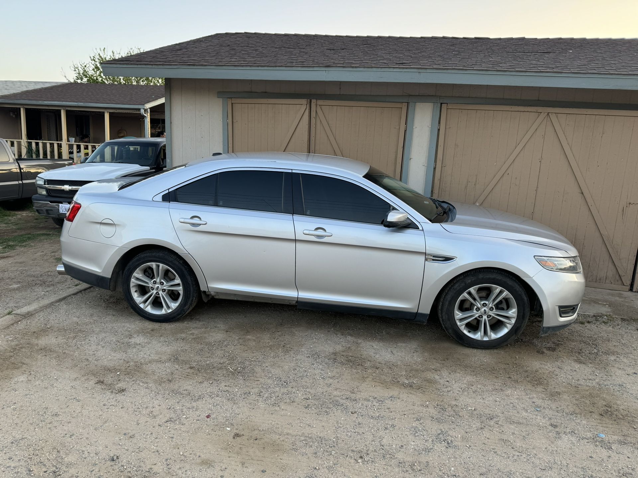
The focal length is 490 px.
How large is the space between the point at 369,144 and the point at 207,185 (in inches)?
123

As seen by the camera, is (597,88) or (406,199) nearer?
(406,199)

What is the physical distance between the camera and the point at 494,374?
4.24m

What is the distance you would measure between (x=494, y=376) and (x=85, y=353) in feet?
11.7

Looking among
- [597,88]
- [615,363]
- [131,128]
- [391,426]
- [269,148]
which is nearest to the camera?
[391,426]

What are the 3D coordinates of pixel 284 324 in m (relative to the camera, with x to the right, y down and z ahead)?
(-0.36, 0.89, 5.15)

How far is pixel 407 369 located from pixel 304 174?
203 centimetres

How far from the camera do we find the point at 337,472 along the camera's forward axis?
9.70ft

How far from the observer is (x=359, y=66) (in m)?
6.45

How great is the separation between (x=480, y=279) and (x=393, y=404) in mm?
1488

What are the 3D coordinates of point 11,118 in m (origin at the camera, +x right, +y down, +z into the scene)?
(-14.50, -5.70, 23.31)

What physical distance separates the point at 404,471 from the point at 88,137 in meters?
24.0

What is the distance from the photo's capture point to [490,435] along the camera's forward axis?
3.38 m

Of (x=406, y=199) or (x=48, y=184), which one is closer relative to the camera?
(x=406, y=199)

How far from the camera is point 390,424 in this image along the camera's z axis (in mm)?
3451

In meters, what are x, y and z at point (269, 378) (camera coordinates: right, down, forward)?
(-0.40, 1.14, 4.01)

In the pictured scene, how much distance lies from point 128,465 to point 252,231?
2286 mm

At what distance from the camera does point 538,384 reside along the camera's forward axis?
4.12 metres

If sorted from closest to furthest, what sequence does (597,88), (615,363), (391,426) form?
(391,426), (615,363), (597,88)

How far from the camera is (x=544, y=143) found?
22.2 ft

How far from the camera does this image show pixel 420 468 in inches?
118

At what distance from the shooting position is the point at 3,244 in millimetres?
8234

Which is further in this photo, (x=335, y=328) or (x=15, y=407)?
(x=335, y=328)
